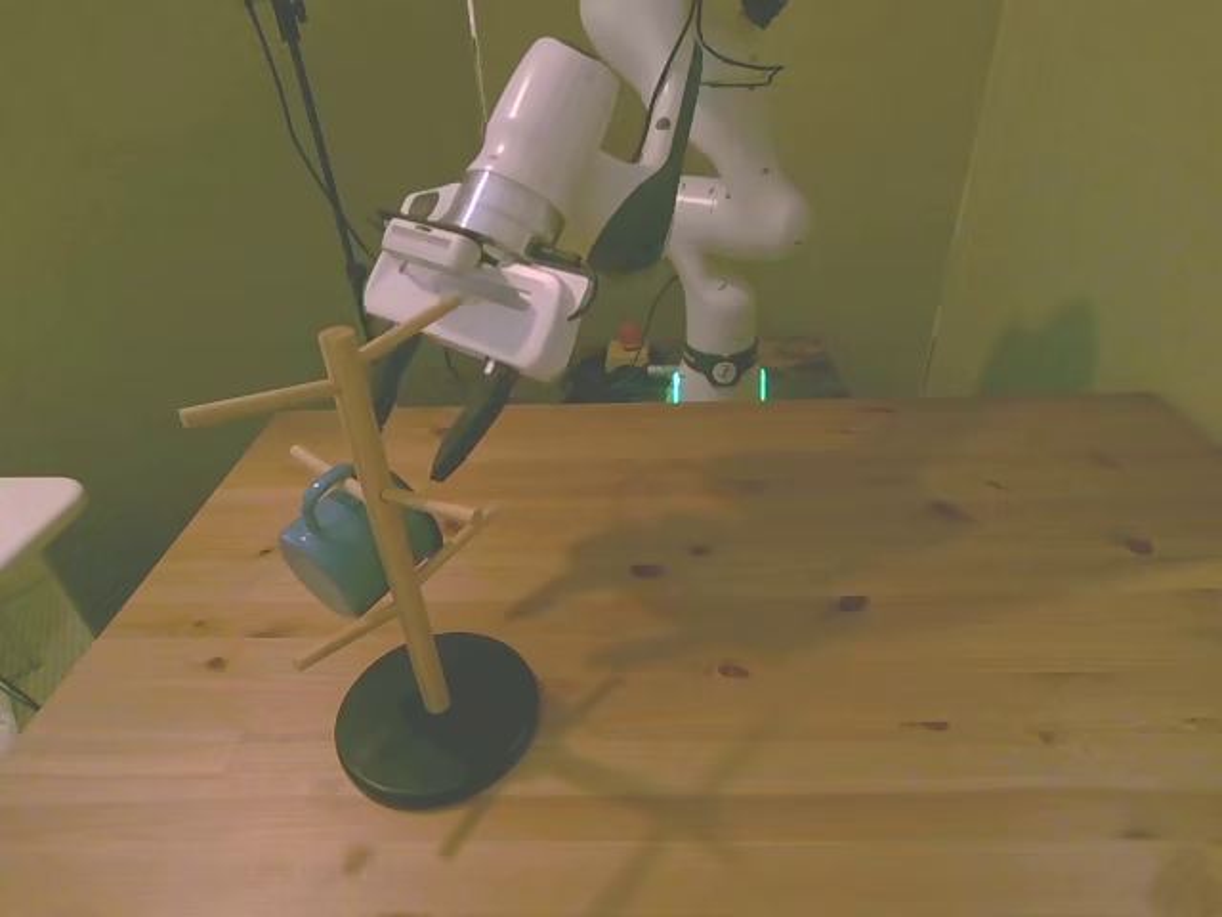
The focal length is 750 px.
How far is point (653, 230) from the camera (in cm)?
65.1
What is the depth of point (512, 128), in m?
0.555
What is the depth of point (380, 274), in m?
0.619
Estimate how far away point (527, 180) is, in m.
0.553
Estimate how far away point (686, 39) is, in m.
0.701
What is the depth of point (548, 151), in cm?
55.8
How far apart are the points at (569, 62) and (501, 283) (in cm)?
17.2
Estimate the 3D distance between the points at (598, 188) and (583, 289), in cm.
14.9
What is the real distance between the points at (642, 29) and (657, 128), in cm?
9.8
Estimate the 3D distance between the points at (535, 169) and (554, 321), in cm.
12.3
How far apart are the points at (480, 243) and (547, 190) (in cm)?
6.4
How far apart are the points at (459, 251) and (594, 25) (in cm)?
32.3
